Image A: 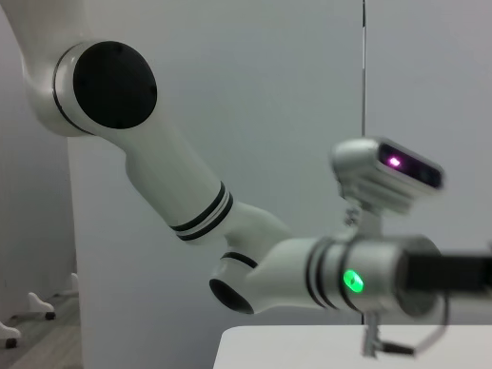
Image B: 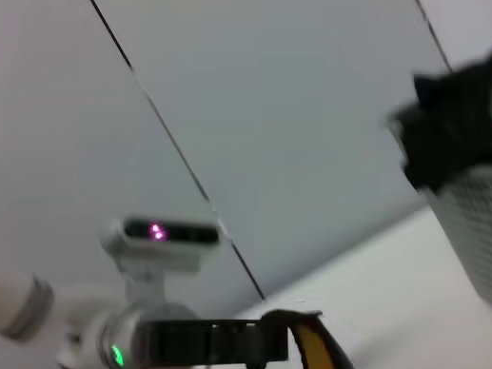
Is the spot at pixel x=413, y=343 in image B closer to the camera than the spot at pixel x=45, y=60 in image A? no
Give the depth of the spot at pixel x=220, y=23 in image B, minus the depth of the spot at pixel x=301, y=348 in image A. 4.3 inches
